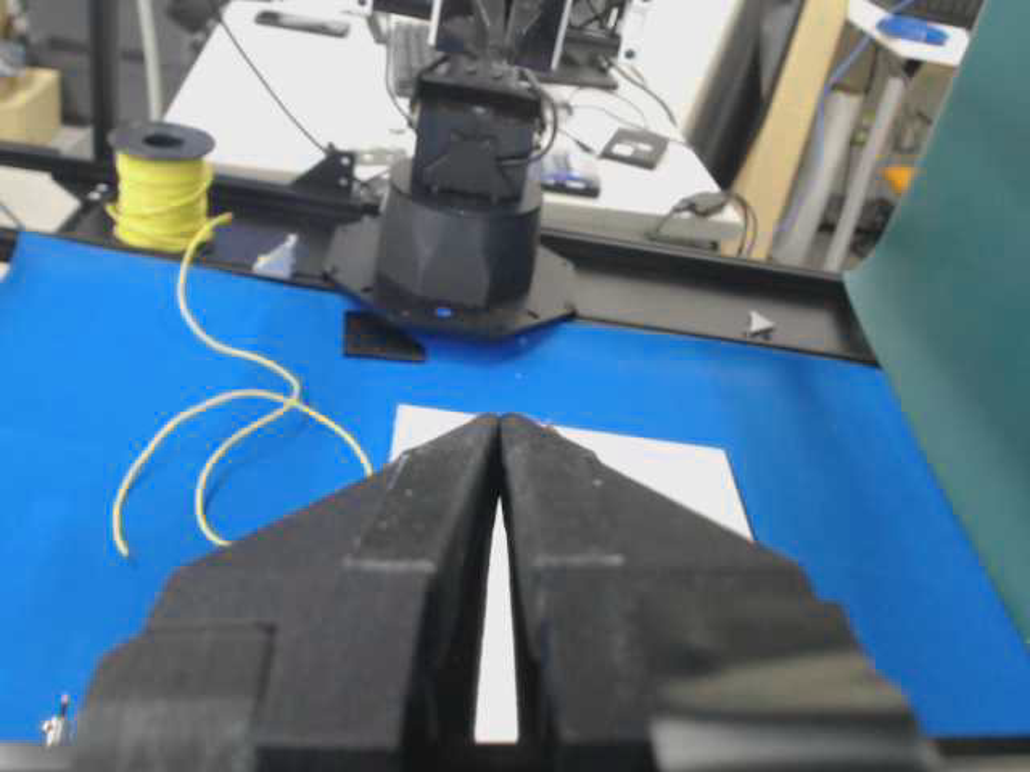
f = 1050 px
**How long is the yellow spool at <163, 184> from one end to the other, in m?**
~0.096 m

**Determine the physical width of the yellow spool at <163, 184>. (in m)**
~0.064 m

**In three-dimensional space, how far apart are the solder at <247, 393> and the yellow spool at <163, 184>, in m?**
~0.218 m

